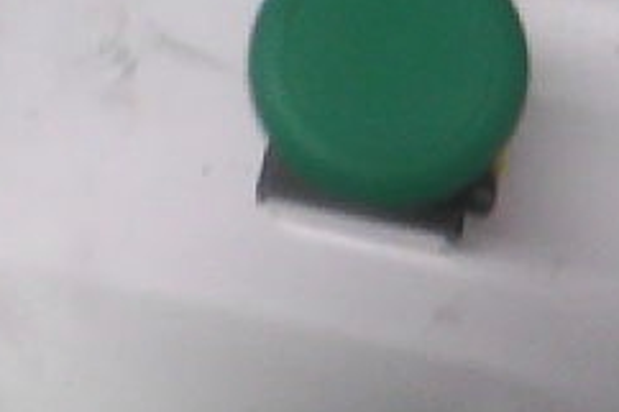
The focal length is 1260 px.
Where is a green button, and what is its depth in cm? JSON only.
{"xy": [392, 62], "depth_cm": 17.1}
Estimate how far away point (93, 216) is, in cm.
23.7
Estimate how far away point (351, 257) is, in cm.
23.3
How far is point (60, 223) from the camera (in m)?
0.236
